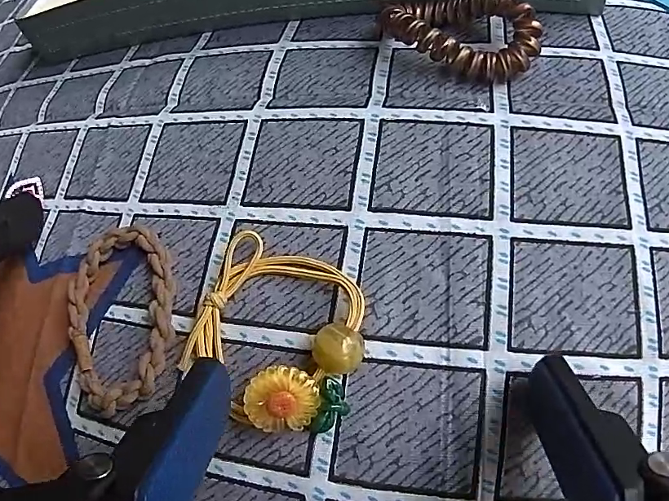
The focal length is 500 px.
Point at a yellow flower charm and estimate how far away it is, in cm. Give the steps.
Pixel: (279, 398)
Edges: (241, 398), (320, 398)
Apparent size = 320 − 241 = 79 px
Real size ≈ 2.0 cm
Distance = focal length × real size ÷ apparent size = 500 × 2.0 ÷ 79 = 12.7 cm
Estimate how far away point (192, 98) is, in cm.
19.0
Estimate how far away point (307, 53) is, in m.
0.189
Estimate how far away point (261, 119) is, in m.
0.175
